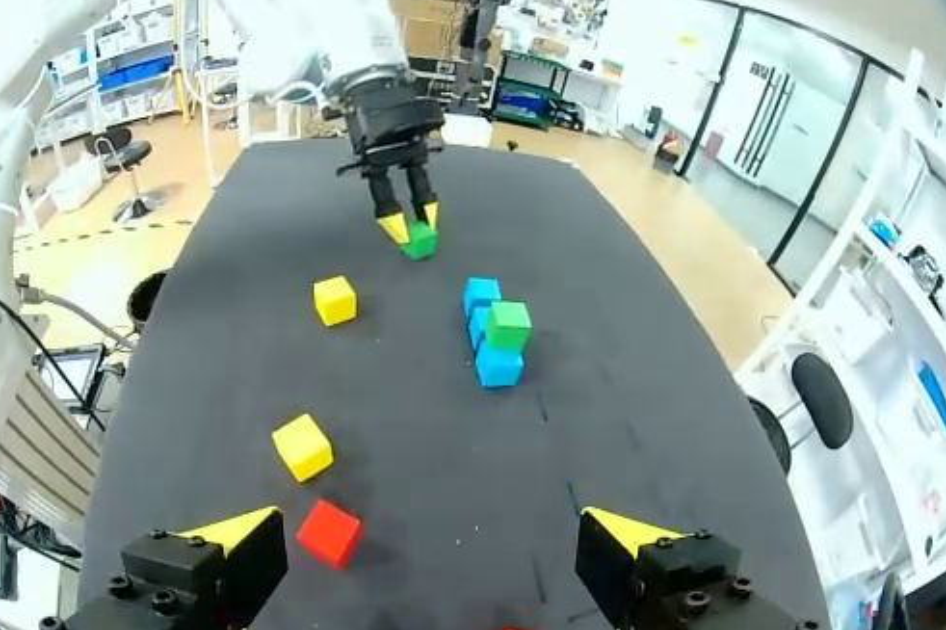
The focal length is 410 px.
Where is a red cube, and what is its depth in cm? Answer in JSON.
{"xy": [328, 530], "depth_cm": 22.5}
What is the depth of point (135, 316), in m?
1.046
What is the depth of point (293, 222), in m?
0.472
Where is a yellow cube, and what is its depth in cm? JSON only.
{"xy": [303, 444], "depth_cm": 25.8}
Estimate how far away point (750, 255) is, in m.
2.706
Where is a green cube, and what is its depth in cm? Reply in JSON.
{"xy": [507, 328], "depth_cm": 32.2}
